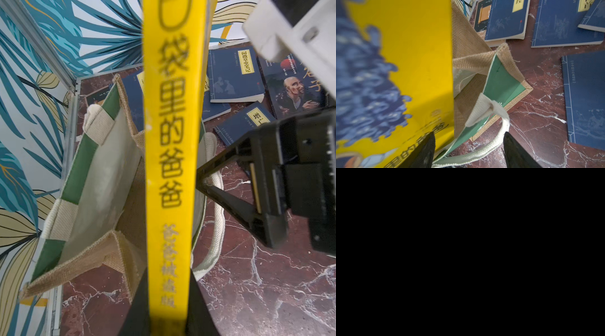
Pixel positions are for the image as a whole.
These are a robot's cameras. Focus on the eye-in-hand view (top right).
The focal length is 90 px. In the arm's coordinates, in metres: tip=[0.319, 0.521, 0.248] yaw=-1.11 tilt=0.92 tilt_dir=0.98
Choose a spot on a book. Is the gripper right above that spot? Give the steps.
Book: at (417, 50)
Where the gripper would land: (511, 122)
Gap right in the image ≈ 0.008 m, ignoring height (the point only appears left of the landing spot because of the viewpoint)
Gap up in the image ≈ 0.052 m
Image right, in the arm's axes = (cos(yaw), sin(yaw)) = (cos(-1.11), sin(-1.11)) = (0.445, -0.896)
Image up, in the arm's axes = (-sin(yaw), cos(yaw)) = (0.896, 0.445)
Move = gap right × image right + gap up × image up = 0.008 × (0.445, -0.896) + 0.052 × (0.896, 0.445) = (0.050, 0.016) m
Goal = tip + move = (0.319, 0.521) + (0.050, 0.016) = (0.369, 0.537) m
Distance to move = √(0.050² + 0.016²) = 0.052 m
Lined up (within 0.02 m)? 0.052 ≥ 0.02, so no
